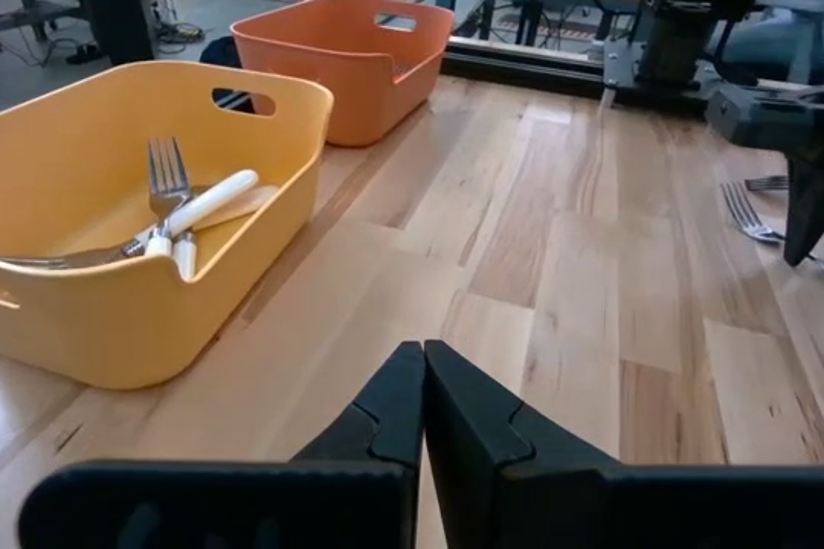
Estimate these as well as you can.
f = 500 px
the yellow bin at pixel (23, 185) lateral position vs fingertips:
200 millimeters to the left
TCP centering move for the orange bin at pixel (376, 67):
16 millimeters to the left, then 78 millimeters up
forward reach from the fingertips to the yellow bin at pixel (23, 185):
163 millimeters
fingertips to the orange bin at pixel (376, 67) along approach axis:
298 millimeters
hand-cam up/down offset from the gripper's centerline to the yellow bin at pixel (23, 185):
14 millimeters up
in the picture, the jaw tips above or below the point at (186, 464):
above
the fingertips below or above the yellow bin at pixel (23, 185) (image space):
below
